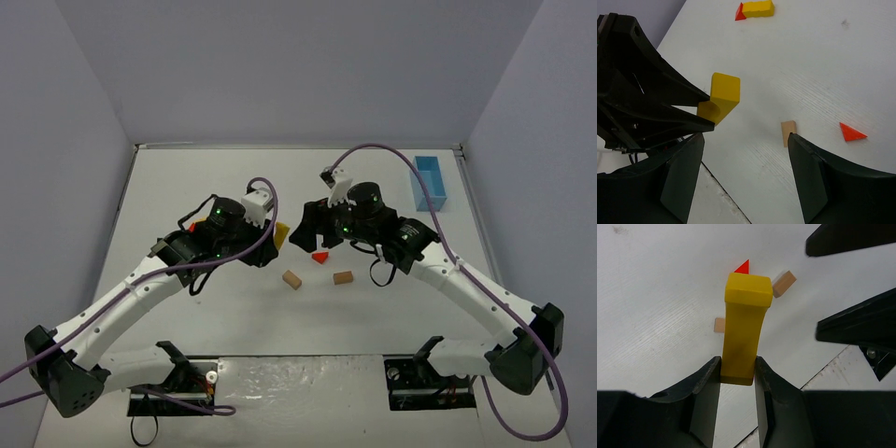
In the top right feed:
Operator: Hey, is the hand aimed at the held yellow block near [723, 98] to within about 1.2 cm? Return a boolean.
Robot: false
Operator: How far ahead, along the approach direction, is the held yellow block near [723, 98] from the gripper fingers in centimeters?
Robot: The held yellow block near [723, 98] is 2.6 cm ahead.
